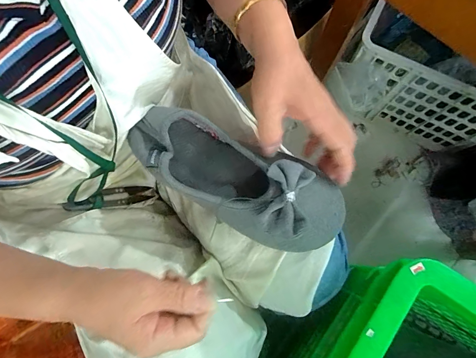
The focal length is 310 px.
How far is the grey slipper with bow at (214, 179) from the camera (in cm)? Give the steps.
Edges: (132, 126), (341, 231)
Actual span across the line of sight ≈ 23.5 cm
Span in the image = √((341 - 132)² + (231 - 126)²) = 234 px
Depth = focal length · actual span / span in the image = 310 · 23.5 / 234 = 31.1 cm
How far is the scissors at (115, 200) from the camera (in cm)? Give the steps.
Edges: (61, 204), (156, 192)
Actual span across the line of sight ≈ 11.8 cm
Span in the image = √((156 - 61)² + (204 - 192)²) = 96 px
Depth = focal length · actual span / span in the image = 310 · 11.8 / 96 = 38.1 cm
